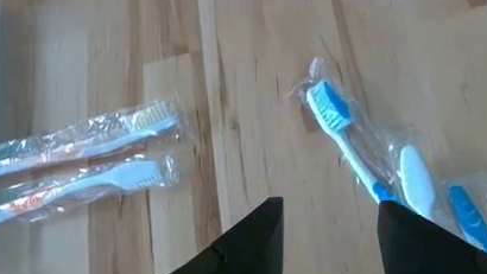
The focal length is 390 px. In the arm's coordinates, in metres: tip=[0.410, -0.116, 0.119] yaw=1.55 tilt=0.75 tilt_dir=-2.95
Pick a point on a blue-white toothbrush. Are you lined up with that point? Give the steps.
Blue-white toothbrush: pixel (329, 106)
Where the gripper would land if lowered straight down: (354, 262)
Error right in the picture ≈ -0.007 m
Error up in the picture ≈ 0.080 m
Picture right, in the arm's axes = (cos(yaw), sin(yaw)) = (cos(1.55), sin(1.55)) = (0.021, 1.000)
Picture up, in the arm's axes = (-sin(yaw), cos(yaw)) = (-1.000, 0.021)
Move = error right × picture right + error up × picture up = -0.007 × (0.021, 1.000) + 0.080 × (-1.000, 0.021) = (-0.080, -0.005) m
Goal = tip + move = (0.410, -0.116) + (-0.080, -0.005) = (0.330, -0.121) m
Distance to move = √((-0.080)² + (-0.005)²) = 0.080 m
Lined up (within 0.02 m)? 0.080 ≥ 0.02, so no
